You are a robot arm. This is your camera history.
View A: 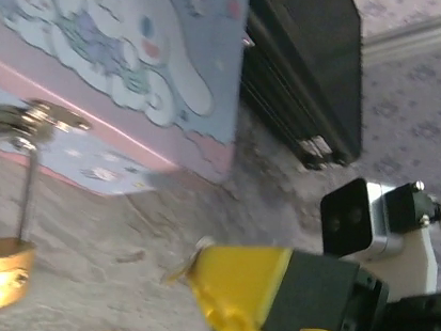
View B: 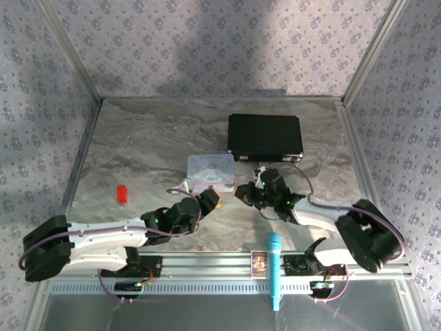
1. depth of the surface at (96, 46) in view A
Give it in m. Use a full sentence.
The image puts the surface at (96, 46) in view A at a depth of 0.137 m.
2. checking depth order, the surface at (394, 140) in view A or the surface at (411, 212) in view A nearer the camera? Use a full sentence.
Between the surface at (394, 140) in view A and the surface at (411, 212) in view A, the one closer to the camera is the surface at (411, 212) in view A.
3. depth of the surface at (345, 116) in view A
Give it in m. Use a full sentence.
The camera sees the surface at (345, 116) in view A at a depth of 0.417 m.
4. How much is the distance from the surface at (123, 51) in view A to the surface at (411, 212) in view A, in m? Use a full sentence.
From the surface at (123, 51) in view A to the surface at (411, 212) in view A it is 0.157 m.
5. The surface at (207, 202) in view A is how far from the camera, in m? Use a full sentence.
The camera's distance to the surface at (207, 202) in view A comes out to 0.313 m.
